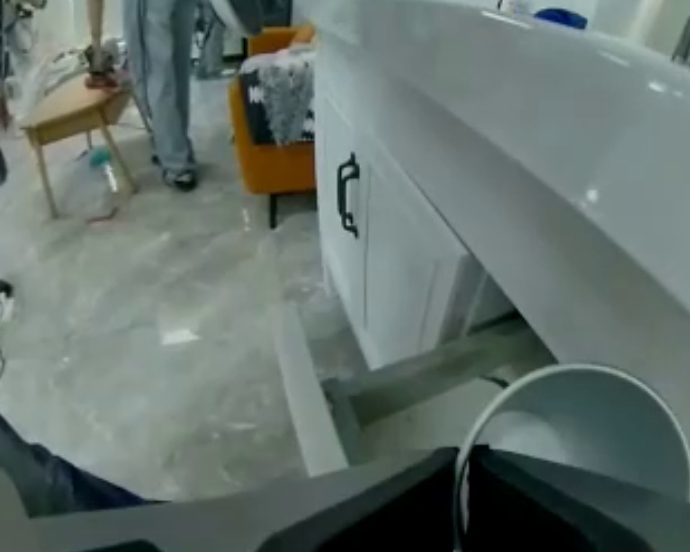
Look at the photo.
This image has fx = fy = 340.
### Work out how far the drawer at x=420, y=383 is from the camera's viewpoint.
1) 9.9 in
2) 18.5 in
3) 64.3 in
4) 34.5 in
1)

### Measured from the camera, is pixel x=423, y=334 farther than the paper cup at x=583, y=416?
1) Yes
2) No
1)

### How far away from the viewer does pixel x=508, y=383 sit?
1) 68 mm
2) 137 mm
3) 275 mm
3)

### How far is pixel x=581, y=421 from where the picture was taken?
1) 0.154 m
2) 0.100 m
2)

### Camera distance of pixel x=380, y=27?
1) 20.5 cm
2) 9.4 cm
1)

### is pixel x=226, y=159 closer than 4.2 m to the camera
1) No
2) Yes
2)

